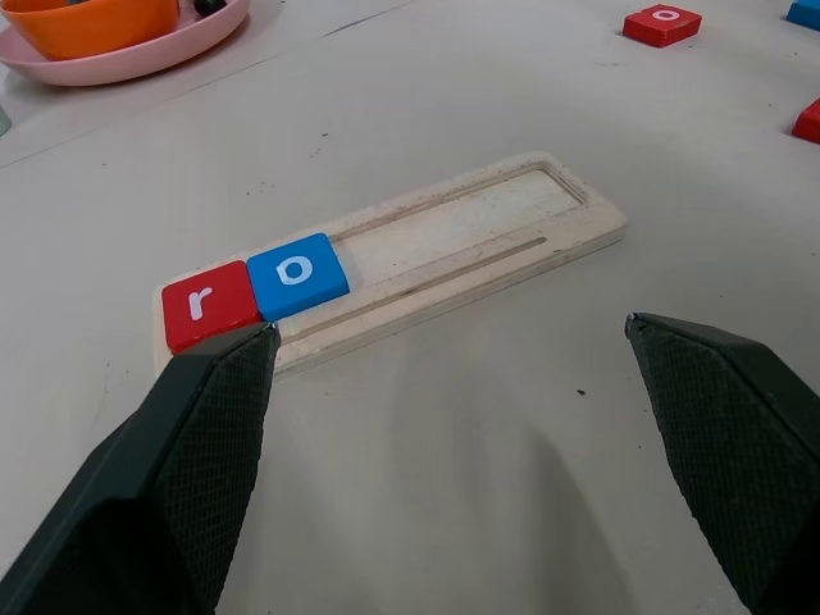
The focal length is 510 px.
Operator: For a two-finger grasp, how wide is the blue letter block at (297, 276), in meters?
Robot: I'd estimate 0.031 meters.
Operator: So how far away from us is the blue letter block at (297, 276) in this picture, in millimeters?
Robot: I'd estimate 177 millimeters.
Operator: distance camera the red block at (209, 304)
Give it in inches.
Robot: The red block at (209, 304) sits about 6.8 inches away.
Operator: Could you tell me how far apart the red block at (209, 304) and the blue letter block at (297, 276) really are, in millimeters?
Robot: I get 31 millimeters.
